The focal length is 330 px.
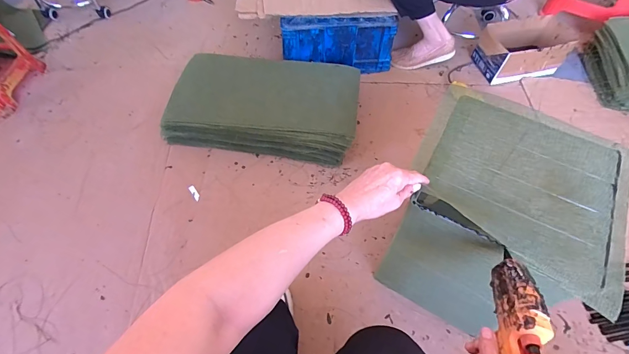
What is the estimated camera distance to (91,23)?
1.485 meters

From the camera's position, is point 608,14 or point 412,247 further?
point 608,14

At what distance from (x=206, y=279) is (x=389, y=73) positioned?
1187 millimetres

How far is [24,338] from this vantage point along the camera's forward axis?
0.774 meters

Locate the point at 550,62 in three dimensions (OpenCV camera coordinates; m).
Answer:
(0.856, -0.416, 1.223)

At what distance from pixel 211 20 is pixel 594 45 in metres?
1.578

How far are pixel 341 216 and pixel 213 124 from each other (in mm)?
745

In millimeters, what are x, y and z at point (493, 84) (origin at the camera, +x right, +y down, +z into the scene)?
(659, -338, 1233)

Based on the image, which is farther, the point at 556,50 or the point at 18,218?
the point at 556,50

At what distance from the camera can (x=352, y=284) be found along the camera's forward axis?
0.858m

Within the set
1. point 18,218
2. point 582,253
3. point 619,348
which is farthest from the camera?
point 18,218

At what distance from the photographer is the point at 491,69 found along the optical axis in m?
1.222

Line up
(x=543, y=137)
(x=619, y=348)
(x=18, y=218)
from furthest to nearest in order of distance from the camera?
1. (x=18, y=218)
2. (x=619, y=348)
3. (x=543, y=137)

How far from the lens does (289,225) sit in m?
0.382

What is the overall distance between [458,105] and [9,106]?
149.6 cm

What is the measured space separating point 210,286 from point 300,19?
1071 mm

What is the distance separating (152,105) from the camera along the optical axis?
1.196 meters

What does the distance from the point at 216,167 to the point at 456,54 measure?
104.1 centimetres

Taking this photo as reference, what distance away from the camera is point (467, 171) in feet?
1.809

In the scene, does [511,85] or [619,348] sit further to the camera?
[511,85]

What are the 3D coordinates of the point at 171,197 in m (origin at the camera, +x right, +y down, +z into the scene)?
(-0.436, 0.064, 1.003)

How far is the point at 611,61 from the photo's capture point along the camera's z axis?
3.908 feet

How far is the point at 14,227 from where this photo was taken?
99.3 cm
